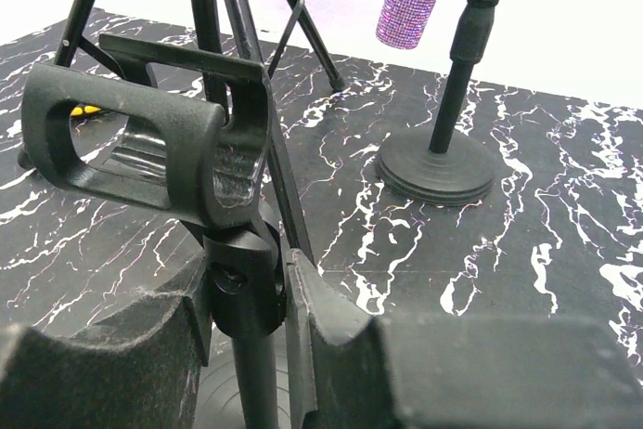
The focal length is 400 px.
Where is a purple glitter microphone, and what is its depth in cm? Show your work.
Location: (396, 32)
Edges: (384, 4), (428, 19)
Size in pixels = sqrt((428 - 384)^2 + (19 - 4)^2) = 46 px
Real size: about 3.5 cm
Distance from the camera = focal length * real size / size in pixels = 400 * 3.5 / 46 = 30.4 cm
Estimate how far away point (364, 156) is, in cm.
41.1
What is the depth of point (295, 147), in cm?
42.8
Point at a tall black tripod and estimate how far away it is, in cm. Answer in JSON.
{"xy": [74, 41], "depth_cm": 31.8}
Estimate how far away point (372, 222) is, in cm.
34.3
